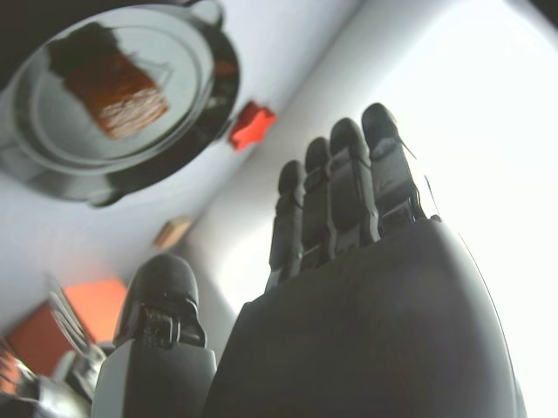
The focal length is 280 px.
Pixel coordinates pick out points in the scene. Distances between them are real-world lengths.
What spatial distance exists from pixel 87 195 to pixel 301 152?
0.218 meters

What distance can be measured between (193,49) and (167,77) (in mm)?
23

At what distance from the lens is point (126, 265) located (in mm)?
362

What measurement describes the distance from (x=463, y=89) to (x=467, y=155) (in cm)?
6.6

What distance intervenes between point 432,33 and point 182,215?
0.333 meters

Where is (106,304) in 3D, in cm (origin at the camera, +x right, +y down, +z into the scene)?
(-22.6, 10.5, 33.7)

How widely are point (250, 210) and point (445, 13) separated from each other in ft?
0.965

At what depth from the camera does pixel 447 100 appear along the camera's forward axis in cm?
28.2

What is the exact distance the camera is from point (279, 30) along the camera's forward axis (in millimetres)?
214

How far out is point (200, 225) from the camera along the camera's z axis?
411 millimetres

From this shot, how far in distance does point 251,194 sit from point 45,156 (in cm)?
23.1

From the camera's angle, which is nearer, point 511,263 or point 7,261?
point 7,261

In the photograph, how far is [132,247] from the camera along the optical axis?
334 millimetres

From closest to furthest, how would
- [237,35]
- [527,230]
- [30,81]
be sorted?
1. [30,81]
2. [237,35]
3. [527,230]

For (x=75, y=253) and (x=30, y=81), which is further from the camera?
(x=75, y=253)

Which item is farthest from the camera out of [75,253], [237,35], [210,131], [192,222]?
[192,222]

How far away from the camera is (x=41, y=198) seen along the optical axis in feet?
0.604

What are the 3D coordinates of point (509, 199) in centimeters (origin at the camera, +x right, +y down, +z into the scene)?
(22.8, -1.8, 30.0)

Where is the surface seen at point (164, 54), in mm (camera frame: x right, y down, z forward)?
(-74, -92, 159)

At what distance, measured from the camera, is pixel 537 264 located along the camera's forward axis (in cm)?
31.2

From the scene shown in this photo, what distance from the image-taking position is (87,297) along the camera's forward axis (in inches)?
12.61

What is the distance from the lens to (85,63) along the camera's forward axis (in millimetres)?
133

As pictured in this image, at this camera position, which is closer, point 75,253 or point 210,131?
point 210,131
